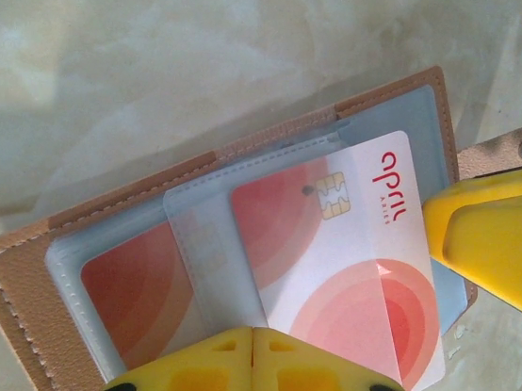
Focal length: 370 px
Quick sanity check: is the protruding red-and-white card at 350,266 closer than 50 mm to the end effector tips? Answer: Yes.
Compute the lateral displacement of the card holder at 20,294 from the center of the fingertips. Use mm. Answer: 48 mm left.
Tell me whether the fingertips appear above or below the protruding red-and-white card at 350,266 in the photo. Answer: Below.
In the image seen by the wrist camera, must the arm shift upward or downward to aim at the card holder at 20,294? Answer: Up.
